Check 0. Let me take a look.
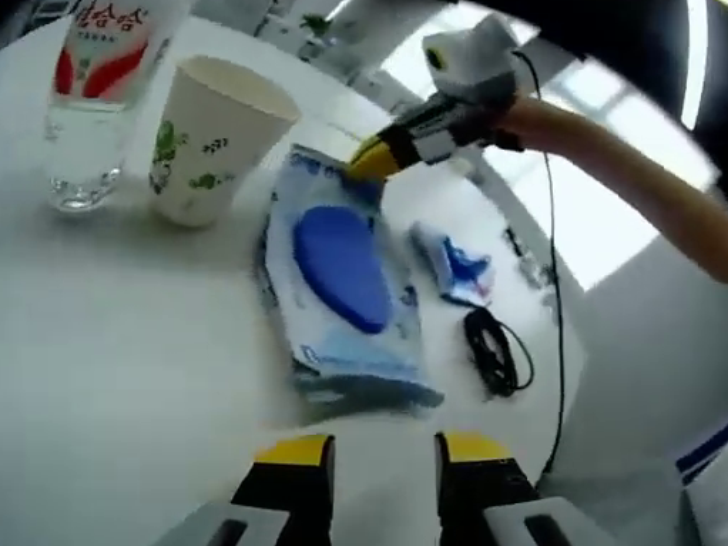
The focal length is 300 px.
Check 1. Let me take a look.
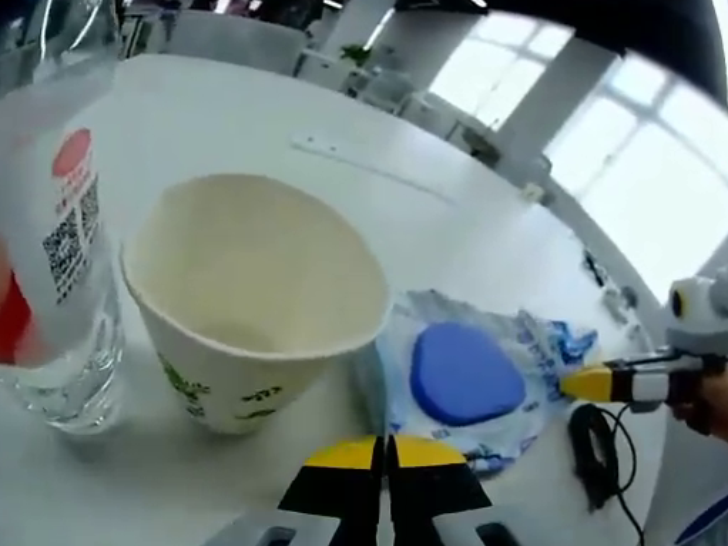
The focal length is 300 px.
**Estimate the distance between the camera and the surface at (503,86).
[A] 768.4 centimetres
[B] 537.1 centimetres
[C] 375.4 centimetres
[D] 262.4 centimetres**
D

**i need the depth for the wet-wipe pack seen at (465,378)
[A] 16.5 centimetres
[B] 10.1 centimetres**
A

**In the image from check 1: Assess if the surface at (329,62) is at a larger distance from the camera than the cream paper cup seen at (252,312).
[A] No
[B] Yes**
B

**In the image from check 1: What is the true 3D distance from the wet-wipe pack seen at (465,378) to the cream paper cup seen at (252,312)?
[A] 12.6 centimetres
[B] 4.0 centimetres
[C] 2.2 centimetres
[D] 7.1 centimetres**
A

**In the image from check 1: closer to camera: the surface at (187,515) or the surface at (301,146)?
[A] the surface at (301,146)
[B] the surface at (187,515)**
B

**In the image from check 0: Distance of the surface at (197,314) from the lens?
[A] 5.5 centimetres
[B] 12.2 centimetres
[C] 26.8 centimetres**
B

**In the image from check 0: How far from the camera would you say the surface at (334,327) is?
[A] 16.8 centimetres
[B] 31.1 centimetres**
A

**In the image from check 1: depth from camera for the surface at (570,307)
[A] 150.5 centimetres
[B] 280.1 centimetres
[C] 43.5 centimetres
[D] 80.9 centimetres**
C

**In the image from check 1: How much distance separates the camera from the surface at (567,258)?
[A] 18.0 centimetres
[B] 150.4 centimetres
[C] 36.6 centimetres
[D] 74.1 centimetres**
D

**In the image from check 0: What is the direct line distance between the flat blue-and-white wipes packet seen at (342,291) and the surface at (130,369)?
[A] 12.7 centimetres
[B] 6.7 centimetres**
A

